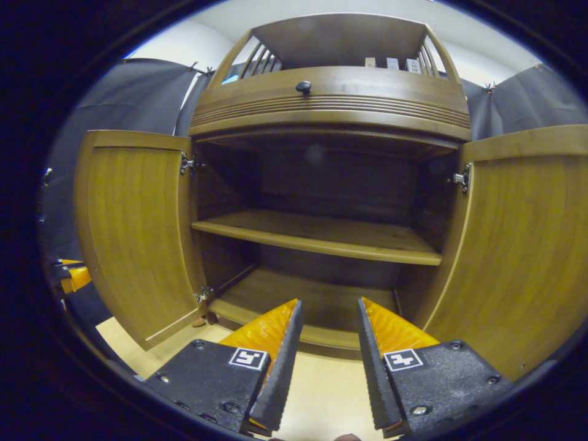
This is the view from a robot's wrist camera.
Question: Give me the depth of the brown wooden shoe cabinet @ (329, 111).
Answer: about 25.9 centimeters

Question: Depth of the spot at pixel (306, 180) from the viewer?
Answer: about 62.1 centimeters

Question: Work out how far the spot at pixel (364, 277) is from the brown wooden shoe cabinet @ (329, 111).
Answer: about 60.5 centimeters

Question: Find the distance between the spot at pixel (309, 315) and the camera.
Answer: about 50.4 centimeters

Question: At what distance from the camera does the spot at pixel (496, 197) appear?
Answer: about 13.8 centimeters

